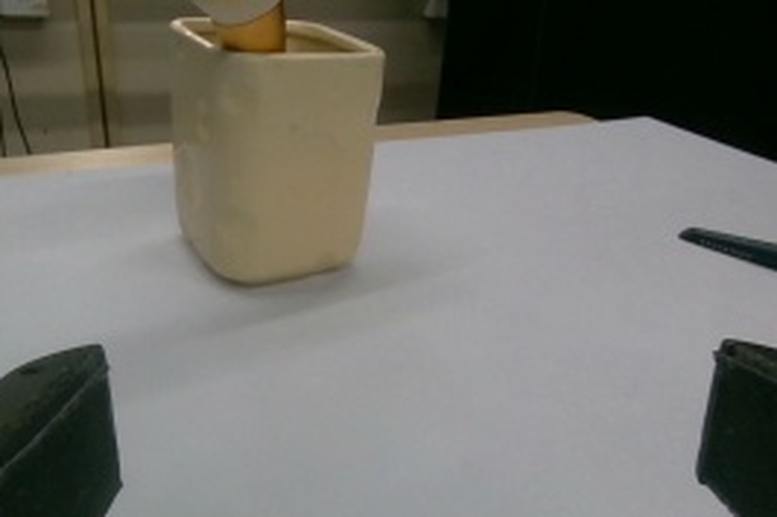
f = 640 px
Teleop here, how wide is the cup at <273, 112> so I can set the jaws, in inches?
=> approx. 3.7 inches
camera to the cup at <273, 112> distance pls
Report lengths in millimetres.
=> approx. 262 millimetres
